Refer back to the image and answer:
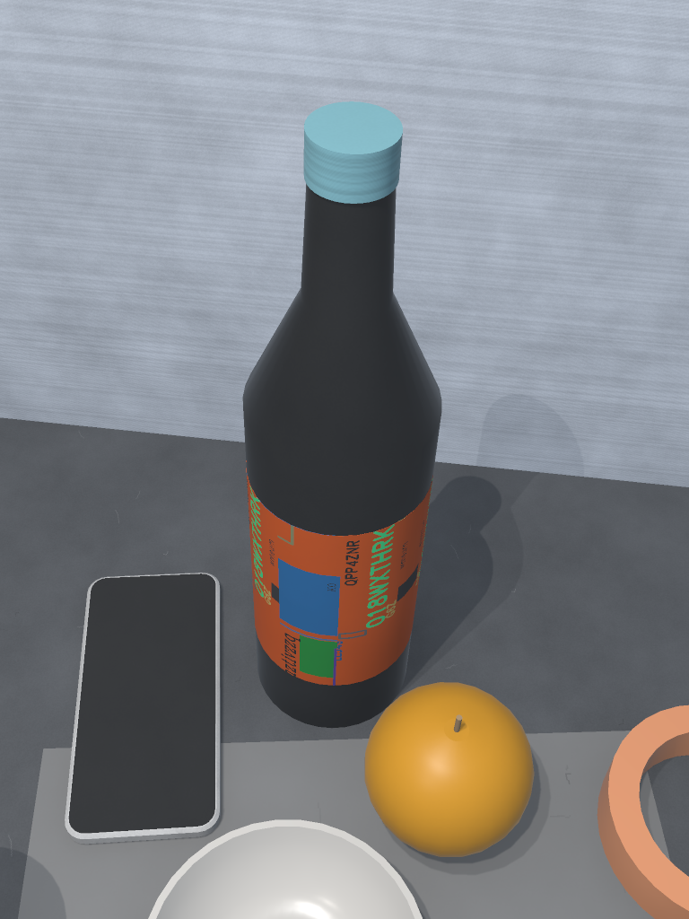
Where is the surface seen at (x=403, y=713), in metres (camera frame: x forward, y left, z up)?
(0.461, -0.025, -0.109)

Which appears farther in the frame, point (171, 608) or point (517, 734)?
point (171, 608)

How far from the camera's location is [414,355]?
387 millimetres

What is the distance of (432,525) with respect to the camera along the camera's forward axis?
0.61m

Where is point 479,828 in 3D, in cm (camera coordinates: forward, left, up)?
(44.3, -5.5, -15.1)

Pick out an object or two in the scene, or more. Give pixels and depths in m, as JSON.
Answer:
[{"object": "phone", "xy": [147, 711], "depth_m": 0.517}]

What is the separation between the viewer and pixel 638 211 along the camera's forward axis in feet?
1.91

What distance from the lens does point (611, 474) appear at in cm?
73.5

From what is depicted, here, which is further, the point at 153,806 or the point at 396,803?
the point at 153,806

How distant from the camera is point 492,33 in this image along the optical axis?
51.9 centimetres

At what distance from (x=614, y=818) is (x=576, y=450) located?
11.85 inches

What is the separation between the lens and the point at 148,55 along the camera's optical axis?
0.55 meters

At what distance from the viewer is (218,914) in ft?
1.49

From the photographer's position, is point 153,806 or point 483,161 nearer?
point 153,806

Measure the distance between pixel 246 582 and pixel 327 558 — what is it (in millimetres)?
165

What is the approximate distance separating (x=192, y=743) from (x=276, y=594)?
0.328 ft

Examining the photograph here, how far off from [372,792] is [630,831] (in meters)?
0.11

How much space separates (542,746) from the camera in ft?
1.71
